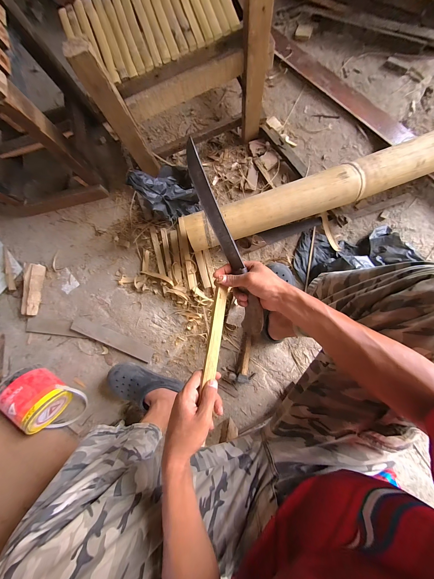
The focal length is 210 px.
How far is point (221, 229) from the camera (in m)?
0.371
